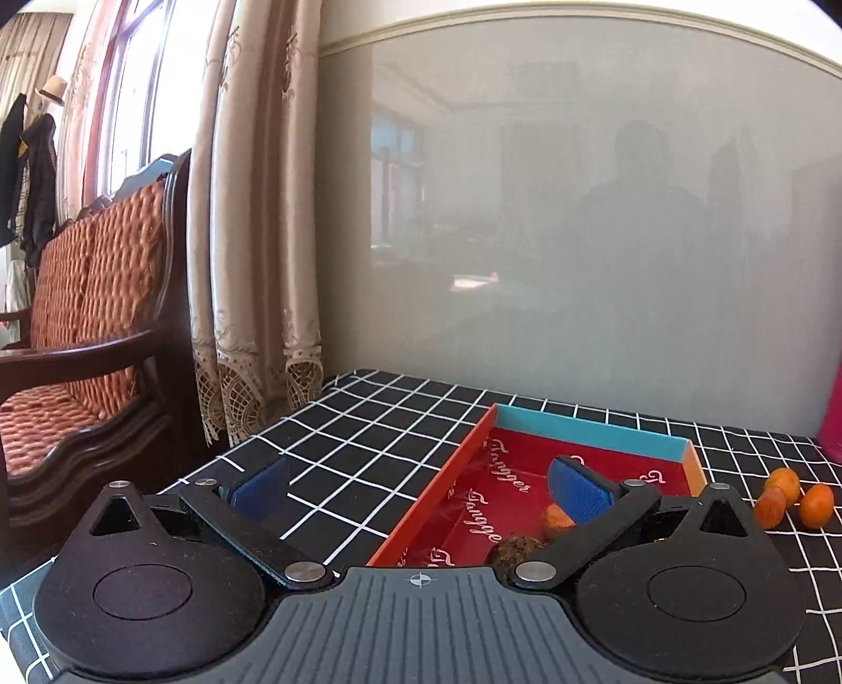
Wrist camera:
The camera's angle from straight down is 75 degrees.
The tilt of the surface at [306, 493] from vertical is 90 degrees.
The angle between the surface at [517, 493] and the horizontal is 1 degree.
